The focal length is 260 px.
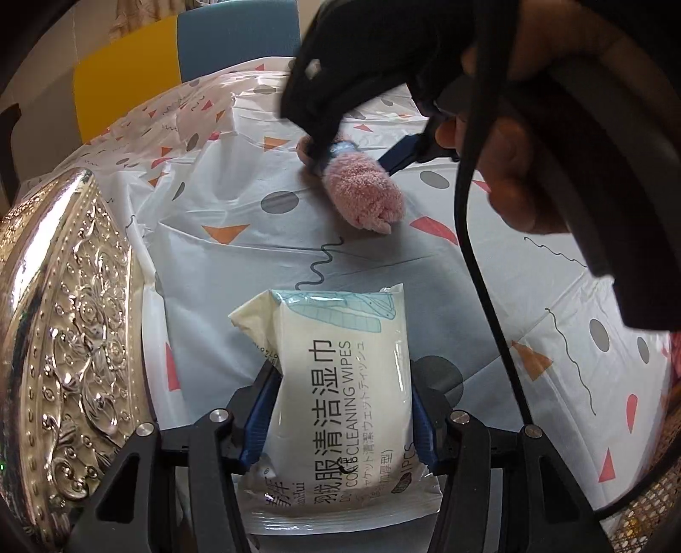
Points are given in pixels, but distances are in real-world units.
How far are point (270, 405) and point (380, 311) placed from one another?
0.176 feet

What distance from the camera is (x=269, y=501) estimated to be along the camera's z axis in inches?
2.77

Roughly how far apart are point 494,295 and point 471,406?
8.0cm

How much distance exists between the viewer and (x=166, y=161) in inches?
9.71

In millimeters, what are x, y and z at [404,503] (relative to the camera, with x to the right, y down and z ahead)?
(28, 86, 81)

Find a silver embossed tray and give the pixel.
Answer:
(55, 340)

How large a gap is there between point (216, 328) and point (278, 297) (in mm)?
66

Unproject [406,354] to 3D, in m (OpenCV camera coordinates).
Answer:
(0.025, 0.022, 0.094)

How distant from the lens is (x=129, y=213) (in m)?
0.161

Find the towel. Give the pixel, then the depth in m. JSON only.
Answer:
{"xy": [364, 195], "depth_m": 0.154}

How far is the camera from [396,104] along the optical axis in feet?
1.305

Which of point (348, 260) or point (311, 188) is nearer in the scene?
point (348, 260)

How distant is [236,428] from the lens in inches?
2.70

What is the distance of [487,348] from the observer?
0.433ft

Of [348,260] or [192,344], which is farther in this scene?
[348,260]

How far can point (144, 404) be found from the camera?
3.47 inches

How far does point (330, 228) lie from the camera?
0.184 m

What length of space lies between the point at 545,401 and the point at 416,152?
0.609ft

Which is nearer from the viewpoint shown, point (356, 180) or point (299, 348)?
point (299, 348)
